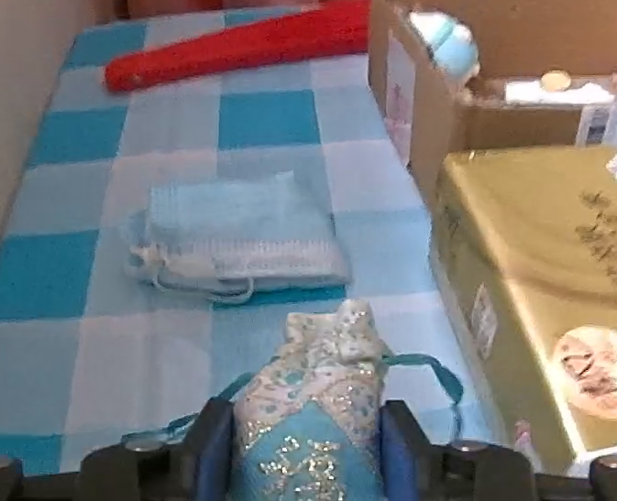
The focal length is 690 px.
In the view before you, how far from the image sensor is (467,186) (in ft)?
0.791

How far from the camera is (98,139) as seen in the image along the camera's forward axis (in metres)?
0.375

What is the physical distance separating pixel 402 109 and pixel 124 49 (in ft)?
0.739

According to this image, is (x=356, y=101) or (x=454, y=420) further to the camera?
(x=356, y=101)

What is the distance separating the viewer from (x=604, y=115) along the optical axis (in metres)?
0.271

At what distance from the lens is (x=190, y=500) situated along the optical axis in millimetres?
95

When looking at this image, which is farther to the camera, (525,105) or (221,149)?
(221,149)

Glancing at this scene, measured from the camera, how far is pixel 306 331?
15.8cm

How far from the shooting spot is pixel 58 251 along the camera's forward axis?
31.0cm

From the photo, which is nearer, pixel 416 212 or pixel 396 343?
pixel 396 343

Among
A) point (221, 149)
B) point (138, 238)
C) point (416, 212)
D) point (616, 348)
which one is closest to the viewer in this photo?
point (616, 348)

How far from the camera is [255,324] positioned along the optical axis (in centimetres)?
27.5

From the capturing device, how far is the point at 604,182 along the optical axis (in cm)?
23.9

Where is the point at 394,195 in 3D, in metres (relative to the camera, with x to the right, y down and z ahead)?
(0.042, -0.027, 0.333)

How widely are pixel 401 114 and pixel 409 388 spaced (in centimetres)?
15.5

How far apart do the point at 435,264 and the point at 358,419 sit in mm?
158

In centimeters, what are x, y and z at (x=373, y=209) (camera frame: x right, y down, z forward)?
(3.1, -2.0, 32.6)

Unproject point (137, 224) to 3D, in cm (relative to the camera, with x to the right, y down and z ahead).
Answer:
(-7.5, -1.1, 29.5)

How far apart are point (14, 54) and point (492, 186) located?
0.899 feet

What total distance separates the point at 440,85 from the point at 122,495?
23.0cm

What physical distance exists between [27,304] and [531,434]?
216 mm

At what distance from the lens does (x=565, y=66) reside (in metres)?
0.401

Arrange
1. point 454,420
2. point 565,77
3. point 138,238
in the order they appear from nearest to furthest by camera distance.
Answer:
point 454,420, point 138,238, point 565,77
